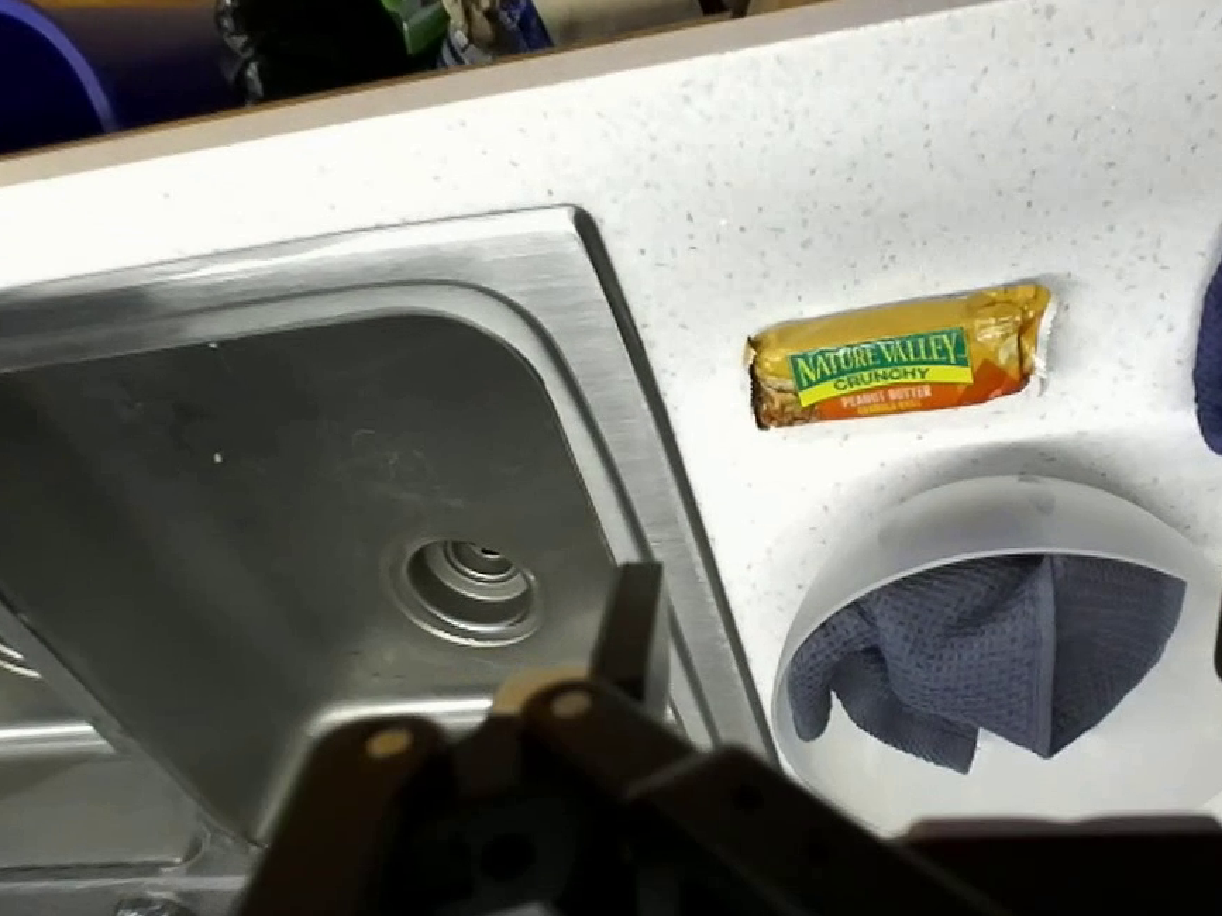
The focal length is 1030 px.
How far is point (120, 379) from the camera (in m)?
0.485
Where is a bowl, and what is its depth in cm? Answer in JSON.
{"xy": [1022, 516], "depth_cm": 40.3}
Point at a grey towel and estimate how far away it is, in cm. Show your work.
Position in the image: (966, 643)
Edge pixels: (790, 698), (1174, 628)
Apparent span = √((1174 - 790)² + (698 - 628)²) = 390 px
True span ≈ 16.9 cm
Distance from the camera = focal length × true span / apparent span = 1030 × 16.9 / 390 = 44.6 cm
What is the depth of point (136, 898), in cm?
76.6
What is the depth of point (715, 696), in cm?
55.9
